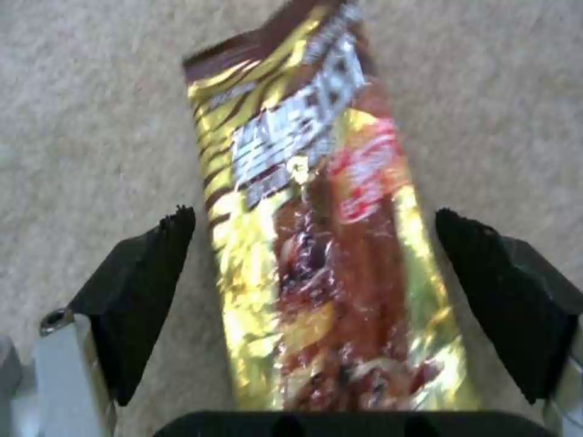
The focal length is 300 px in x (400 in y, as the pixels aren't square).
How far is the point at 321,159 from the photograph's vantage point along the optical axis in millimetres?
120

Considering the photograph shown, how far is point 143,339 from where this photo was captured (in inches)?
3.35

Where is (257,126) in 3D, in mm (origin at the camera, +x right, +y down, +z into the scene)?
(-15, -30, 127)

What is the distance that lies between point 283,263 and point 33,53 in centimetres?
18.5

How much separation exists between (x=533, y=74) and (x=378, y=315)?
4.85 inches

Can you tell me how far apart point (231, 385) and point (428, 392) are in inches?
2.85

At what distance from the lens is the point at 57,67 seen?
0.563ft

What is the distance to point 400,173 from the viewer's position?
0.379 feet

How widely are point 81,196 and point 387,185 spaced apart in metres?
0.145

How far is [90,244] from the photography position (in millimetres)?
139

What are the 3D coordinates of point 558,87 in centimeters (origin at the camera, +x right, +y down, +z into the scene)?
(12.6, -4.7, 14.1)

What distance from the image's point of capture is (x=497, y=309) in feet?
0.301

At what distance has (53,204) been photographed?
0.146 metres

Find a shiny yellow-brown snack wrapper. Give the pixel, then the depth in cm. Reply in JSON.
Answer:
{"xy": [328, 243], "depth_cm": 11.2}

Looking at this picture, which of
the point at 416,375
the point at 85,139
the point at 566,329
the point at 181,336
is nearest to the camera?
the point at 566,329

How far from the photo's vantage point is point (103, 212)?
0.143 meters

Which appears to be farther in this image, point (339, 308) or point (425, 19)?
point (425, 19)

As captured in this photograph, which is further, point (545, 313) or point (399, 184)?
point (399, 184)
